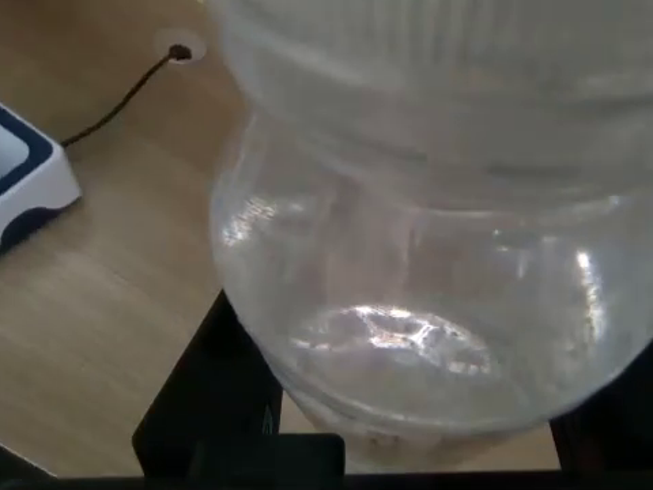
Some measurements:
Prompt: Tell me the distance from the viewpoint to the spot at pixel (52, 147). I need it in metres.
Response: 0.352

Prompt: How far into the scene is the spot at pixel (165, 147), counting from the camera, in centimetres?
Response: 46.0

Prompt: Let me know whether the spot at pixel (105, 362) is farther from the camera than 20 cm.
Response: Yes.

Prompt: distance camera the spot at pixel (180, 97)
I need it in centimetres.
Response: 49.5

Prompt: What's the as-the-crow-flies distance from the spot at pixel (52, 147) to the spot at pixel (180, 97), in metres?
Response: 0.174

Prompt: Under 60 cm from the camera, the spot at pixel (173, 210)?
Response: Yes.

